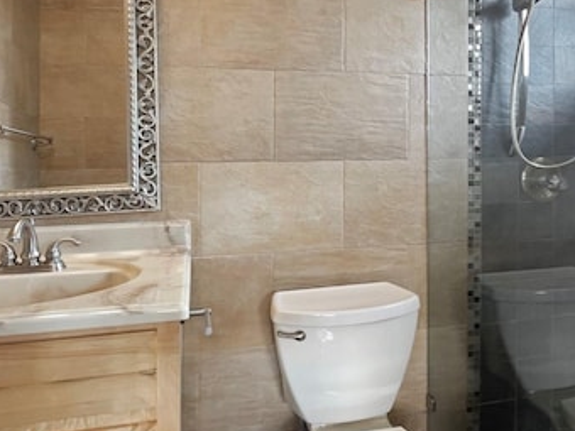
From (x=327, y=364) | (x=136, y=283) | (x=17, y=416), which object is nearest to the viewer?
(x=17, y=416)

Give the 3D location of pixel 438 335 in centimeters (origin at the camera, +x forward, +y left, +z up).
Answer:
(160, -53, -42)

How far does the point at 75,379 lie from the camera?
85cm

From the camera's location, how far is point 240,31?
1434 mm

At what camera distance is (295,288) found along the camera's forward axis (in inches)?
59.0

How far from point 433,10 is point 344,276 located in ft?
3.07

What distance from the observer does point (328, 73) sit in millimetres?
1491

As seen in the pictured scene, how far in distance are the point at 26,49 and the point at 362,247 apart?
1147mm

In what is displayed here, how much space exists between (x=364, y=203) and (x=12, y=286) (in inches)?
39.9

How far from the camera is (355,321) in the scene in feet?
4.22

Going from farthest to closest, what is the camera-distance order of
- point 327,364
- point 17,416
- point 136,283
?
point 327,364
point 136,283
point 17,416

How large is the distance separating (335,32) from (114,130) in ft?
2.45

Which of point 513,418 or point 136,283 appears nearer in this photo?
point 136,283

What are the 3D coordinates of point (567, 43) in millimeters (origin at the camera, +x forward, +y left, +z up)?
(1416, -874, 536)

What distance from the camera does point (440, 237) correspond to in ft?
5.16

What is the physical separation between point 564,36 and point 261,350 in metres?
1.36

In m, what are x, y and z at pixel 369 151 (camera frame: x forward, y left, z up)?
(1.53, -0.27, 0.21)

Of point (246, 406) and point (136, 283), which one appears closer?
point (136, 283)

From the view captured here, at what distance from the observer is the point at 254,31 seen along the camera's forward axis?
56.7 inches

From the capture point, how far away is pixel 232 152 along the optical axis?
144 centimetres

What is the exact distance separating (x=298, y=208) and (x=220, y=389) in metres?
0.62

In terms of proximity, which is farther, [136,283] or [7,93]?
[7,93]

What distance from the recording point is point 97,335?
85 centimetres
